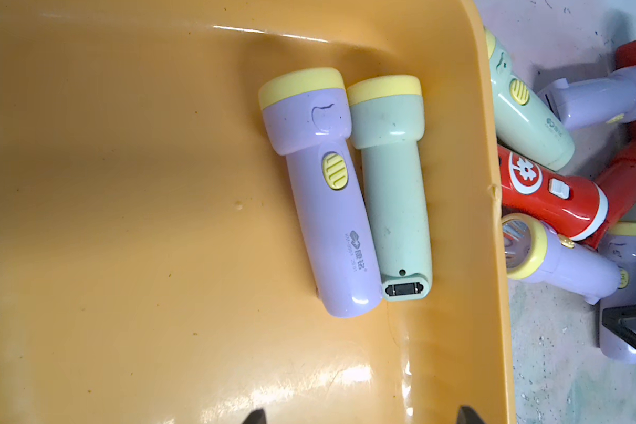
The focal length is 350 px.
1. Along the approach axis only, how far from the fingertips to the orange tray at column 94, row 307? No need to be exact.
about 3 inches
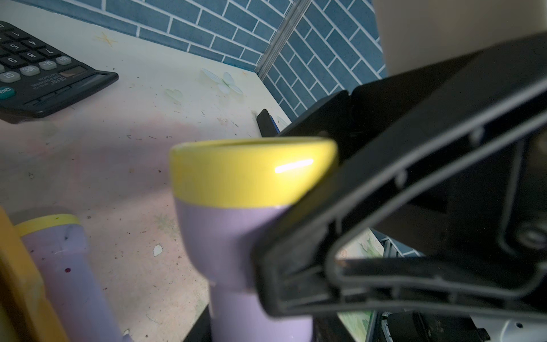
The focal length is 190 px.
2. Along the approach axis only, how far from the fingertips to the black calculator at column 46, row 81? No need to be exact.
about 7 inches
